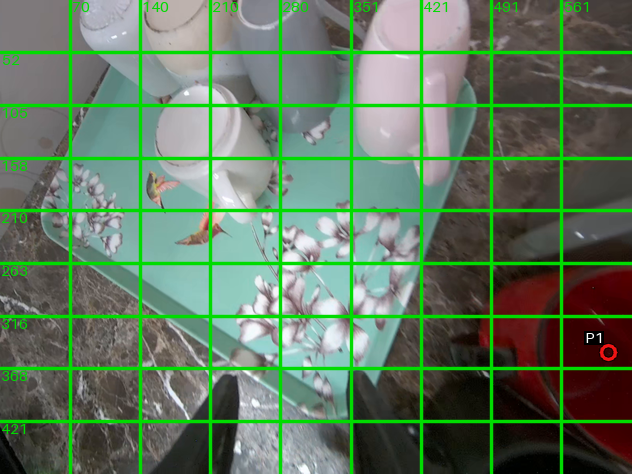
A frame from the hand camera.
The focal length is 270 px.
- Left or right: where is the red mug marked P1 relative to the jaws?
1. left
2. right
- 2
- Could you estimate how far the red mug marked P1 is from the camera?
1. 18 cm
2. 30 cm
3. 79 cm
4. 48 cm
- 1
